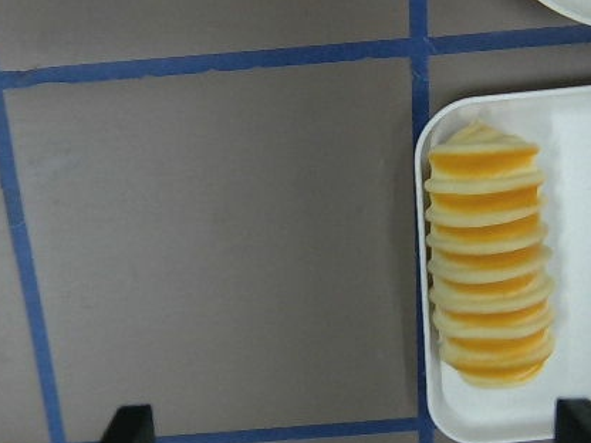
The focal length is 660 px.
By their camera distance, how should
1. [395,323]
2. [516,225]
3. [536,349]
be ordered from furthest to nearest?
[395,323] > [536,349] > [516,225]

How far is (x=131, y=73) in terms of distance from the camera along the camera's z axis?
363 millimetres

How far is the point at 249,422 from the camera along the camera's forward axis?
437mm

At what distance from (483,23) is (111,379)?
311 millimetres

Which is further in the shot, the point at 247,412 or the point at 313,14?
the point at 247,412

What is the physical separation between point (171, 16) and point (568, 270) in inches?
10.84

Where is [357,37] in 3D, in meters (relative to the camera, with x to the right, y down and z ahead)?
(0.034, -0.101, 0.356)

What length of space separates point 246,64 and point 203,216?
0.304 ft

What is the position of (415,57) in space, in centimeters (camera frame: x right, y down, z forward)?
(6.6, -9.1, 36.0)

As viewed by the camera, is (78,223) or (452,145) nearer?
(452,145)

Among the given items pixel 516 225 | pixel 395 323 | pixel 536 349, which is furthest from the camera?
pixel 395 323

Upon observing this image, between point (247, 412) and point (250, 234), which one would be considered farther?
point (247, 412)

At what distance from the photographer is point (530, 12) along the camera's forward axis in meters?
0.35

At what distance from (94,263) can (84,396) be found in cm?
9.3

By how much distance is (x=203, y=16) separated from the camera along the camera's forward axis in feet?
1.16

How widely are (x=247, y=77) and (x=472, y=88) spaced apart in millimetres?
126

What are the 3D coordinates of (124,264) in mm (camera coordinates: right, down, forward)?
(-103, 26, 401)

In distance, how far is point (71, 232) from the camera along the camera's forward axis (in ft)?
1.29

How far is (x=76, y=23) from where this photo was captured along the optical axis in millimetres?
354

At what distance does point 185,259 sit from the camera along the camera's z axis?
399 millimetres

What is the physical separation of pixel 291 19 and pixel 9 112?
0.549 feet

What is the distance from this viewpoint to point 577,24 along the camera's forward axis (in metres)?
0.35

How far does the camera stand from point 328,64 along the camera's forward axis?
36.1 cm
